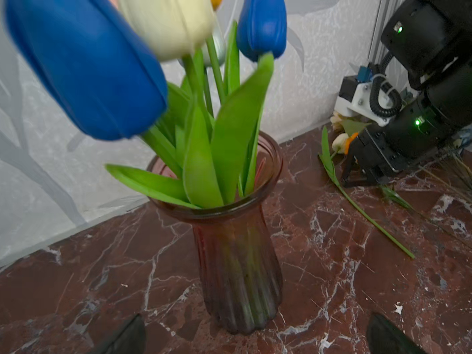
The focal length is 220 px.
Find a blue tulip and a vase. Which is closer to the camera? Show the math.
Blue tulip: pixel (91, 60), depth ≈ 5.8 cm
Vase: pixel (239, 269), depth ≈ 20.9 cm
Comparison: 5.8 < 20.9
Closer: blue tulip
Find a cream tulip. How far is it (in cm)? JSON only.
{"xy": [173, 25], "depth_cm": 7.3}
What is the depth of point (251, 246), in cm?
20.2
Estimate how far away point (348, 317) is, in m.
0.286
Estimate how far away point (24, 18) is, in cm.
5.2
